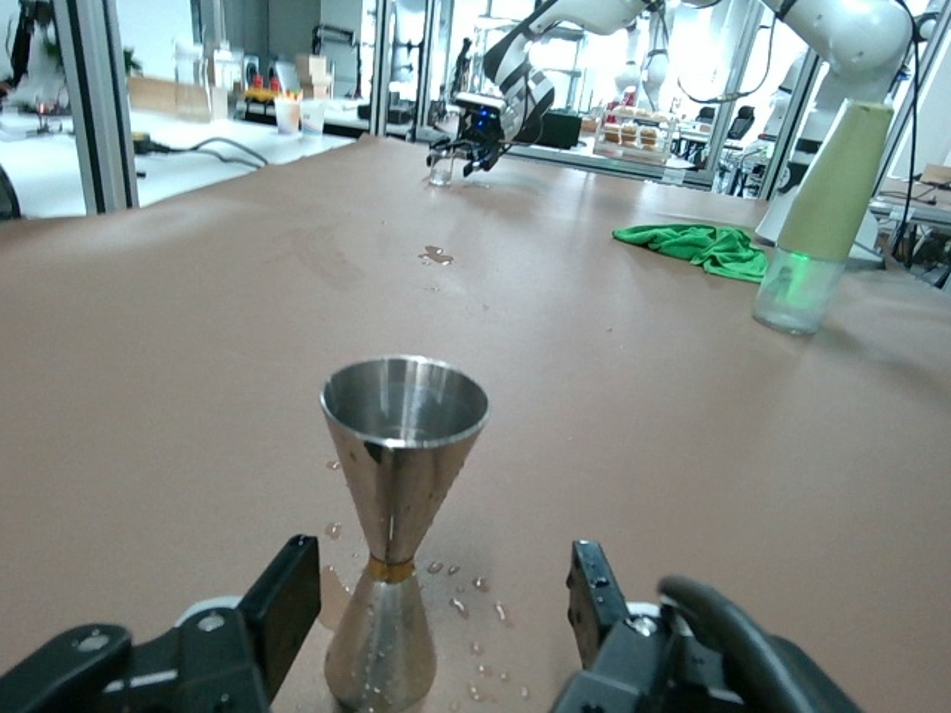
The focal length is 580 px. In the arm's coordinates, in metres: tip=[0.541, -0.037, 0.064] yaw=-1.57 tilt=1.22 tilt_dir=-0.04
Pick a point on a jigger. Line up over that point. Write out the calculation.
Jigger: pixel (404, 415)
Where the gripper would land: (443, 580)
Gap right in the picture ≈ -0.016 m
Gap up in the picture ≈ 0.033 m
Picture right, in the arm's axes = (cos(yaw), sin(yaw)) = (cos(-1.57), sin(-1.57)) = (0.001, -1.000)
Picture up, in the arm's axes = (-sin(yaw), cos(yaw)) = (1.000, 0.001)
Move = gap right × picture right + gap up × picture up = -0.016 × (0.001, -1.000) + 0.033 × (1.000, 0.001) = (0.033, 0.016) m
Target = tip + move = (0.541, -0.037) + (0.033, 0.016) = (0.574, -0.021) m
Length of the move = √(0.033² + 0.016²) = 0.037 m
Lined up before moving (within 0.02 m)? 0.037 ≥ 0.02, so no
